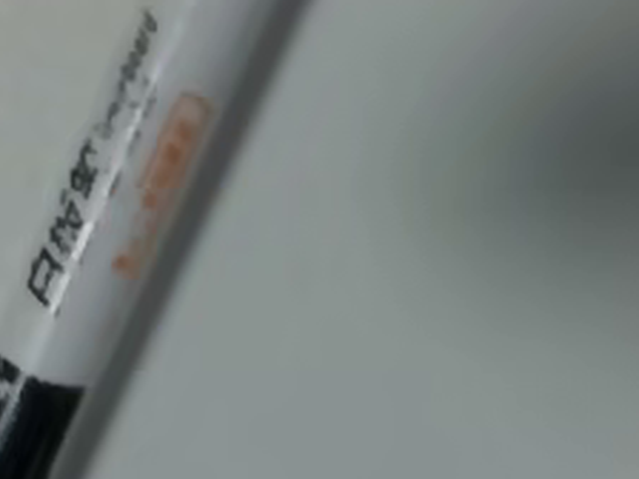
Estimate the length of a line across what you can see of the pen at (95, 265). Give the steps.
Real size ≈ 1.4 cm
Opposite edges: (40, 242), (145, 287)
Apparent size = √((145 − 40)² + (287 − 242)²) = 114 px
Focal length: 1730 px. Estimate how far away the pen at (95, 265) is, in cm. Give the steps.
Depth = focal length × real size ÷ apparent size = 1730 × 1.4 ÷ 114 = 21.2 cm
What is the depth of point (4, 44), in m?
0.218
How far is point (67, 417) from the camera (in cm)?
22.1
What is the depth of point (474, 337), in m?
0.229
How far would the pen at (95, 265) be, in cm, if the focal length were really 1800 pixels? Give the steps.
Depth = focal length × real size ÷ apparent size = 1800 × 1.4 ÷ 114 = 22.1 cm
